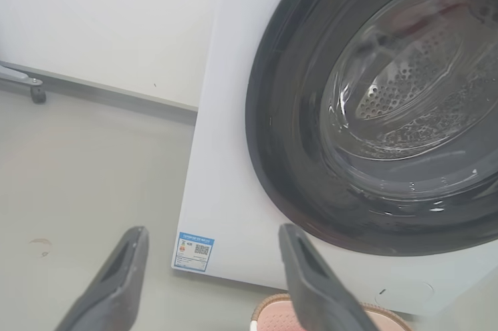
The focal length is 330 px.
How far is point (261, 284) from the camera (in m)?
0.714
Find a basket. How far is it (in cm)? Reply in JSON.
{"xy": [275, 325], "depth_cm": 58.9}
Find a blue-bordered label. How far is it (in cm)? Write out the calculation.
Position in the image: (194, 248)
Edges: (176, 249), (209, 256)
Size in pixels = √((209 − 176)² + (256 − 249)²) = 34 px
True size ≈ 6.7 cm
Depth = focal length × true size / size in pixels = 330 × 6.7 / 34 = 65.0 cm
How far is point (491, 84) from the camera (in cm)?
39.7
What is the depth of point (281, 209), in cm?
51.0
